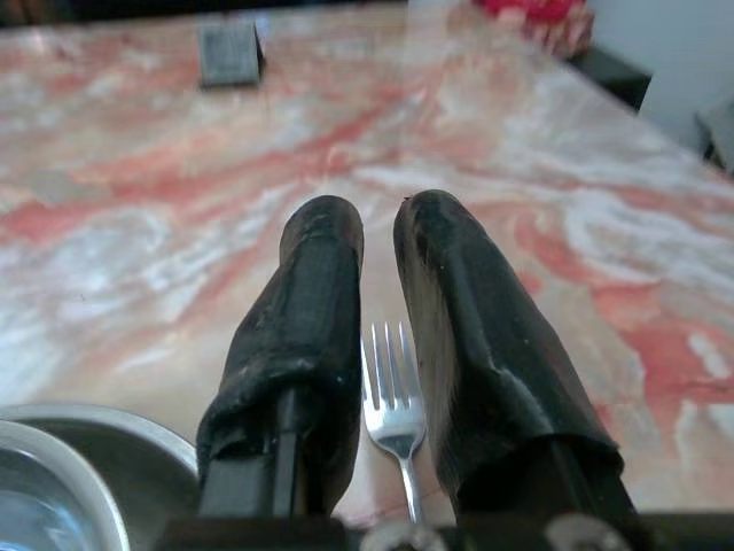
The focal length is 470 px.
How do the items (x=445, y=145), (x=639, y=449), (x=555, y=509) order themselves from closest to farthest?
(x=555, y=509) < (x=639, y=449) < (x=445, y=145)

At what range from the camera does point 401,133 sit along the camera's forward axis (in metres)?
0.376

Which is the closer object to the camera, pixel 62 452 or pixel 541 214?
pixel 62 452

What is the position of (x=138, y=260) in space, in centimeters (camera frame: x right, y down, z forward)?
(-13.2, -0.7, 26.5)

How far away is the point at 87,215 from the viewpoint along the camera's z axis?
302mm

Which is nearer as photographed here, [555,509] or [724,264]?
[555,509]

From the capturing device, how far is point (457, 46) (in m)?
0.553

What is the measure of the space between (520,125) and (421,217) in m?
0.336

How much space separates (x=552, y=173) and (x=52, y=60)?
1.961ft

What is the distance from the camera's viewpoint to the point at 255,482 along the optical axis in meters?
0.064

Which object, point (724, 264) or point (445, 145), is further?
point (445, 145)

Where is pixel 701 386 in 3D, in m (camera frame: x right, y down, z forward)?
(0.143, 0.049, 0.194)

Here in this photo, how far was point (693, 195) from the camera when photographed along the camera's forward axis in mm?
300

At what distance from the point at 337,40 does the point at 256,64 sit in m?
0.169

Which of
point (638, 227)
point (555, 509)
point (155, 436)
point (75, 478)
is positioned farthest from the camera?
point (638, 227)

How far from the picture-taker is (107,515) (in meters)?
0.116

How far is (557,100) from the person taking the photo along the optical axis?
0.423 meters

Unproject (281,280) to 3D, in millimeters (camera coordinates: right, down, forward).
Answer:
(-13, 2, 74)

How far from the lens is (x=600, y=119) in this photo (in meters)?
0.390

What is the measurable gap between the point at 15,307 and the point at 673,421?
0.316 meters

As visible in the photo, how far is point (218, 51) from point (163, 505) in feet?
1.461

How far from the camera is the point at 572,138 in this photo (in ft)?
1.201

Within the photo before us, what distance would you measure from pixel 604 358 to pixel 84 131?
437mm
